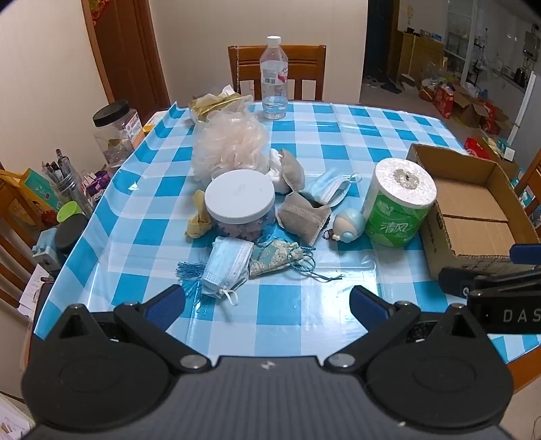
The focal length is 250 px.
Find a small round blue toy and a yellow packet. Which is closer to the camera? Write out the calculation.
Small round blue toy: pixel (348, 223), depth ≈ 34.2 cm
Yellow packet: pixel (212, 102), depth ≈ 59.7 cm
Compare the depths: 34.2 < 59.7
Closer: small round blue toy
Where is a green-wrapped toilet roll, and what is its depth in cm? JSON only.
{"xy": [399, 200], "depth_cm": 28.9}
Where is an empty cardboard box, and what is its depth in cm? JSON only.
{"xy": [473, 209], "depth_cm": 37.9}
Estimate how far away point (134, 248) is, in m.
0.378
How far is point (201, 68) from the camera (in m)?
1.842
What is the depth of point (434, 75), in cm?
254.1
